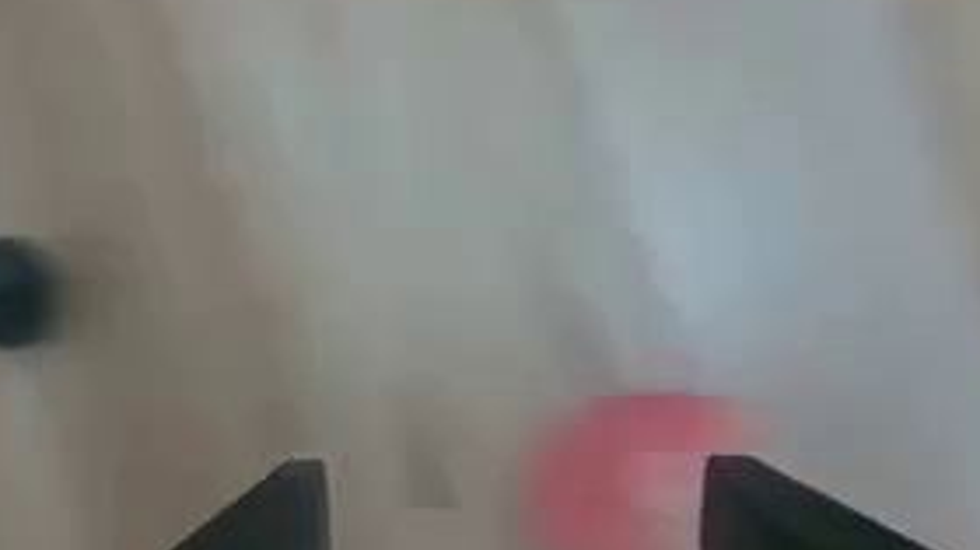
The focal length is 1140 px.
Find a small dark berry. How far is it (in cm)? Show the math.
Location: (5, 296)
Edge pixels: (5, 236), (5, 348)
Apparent size = 348 − 236 = 112 px
Actual size ≈ 1.6 cm
Distance = focal length × actual size / apparent size = 1140 × 1.6 / 112 = 16.3 cm
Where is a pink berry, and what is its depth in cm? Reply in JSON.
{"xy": [631, 485], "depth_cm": 13.3}
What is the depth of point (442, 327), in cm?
15.8
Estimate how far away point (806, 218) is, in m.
0.16
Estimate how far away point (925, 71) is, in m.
0.16
